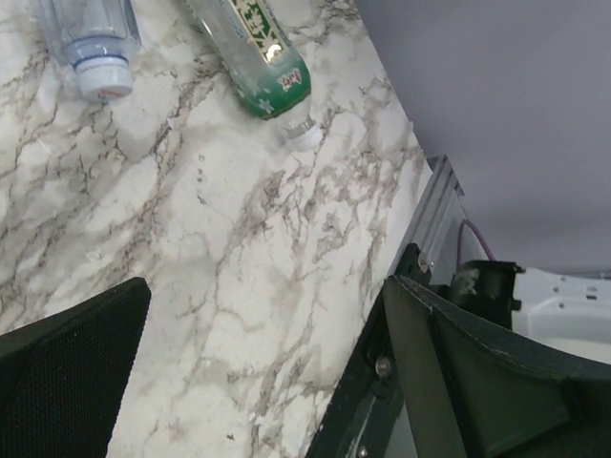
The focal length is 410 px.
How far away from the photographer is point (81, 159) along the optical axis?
270 millimetres

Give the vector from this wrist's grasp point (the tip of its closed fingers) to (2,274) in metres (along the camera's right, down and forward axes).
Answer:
(-0.160, 0.006, 0.079)

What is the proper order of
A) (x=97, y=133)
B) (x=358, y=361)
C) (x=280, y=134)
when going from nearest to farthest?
(x=97, y=133) → (x=280, y=134) → (x=358, y=361)

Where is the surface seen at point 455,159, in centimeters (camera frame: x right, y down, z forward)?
(26.0, -12.0, 73.1)

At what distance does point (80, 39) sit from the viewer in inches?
9.75

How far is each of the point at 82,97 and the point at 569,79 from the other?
599 millimetres

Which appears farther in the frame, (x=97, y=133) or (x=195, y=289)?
(x=195, y=289)

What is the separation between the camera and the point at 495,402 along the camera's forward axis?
0.255 feet

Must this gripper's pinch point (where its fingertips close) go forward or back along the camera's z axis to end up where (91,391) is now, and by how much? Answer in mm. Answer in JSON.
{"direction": "back", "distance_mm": 48}

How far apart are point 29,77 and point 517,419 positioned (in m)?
0.305

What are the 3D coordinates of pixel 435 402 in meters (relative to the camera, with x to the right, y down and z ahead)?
(0.033, 0.044, 0.105)

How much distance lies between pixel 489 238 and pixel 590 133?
0.261 metres

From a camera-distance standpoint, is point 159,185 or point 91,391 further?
point 159,185

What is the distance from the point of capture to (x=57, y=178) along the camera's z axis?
0.257 m

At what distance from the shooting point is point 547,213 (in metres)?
0.721

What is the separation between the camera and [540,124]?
627mm

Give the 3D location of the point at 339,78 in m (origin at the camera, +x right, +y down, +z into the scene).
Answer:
(0.042, -0.188, 0.522)

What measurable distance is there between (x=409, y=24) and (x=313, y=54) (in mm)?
205

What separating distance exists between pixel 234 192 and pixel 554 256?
26.07 inches

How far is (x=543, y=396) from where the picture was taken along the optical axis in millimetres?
64

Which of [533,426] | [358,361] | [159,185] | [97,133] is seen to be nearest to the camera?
[533,426]

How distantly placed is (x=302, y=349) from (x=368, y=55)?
41.4cm

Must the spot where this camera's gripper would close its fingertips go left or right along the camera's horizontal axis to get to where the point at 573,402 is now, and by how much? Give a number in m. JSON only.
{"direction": "right", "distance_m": 0.051}

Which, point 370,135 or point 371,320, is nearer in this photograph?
point 371,320

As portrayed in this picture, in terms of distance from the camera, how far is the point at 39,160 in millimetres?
250

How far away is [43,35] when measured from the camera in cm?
26.1

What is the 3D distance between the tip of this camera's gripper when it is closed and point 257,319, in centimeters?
23.2
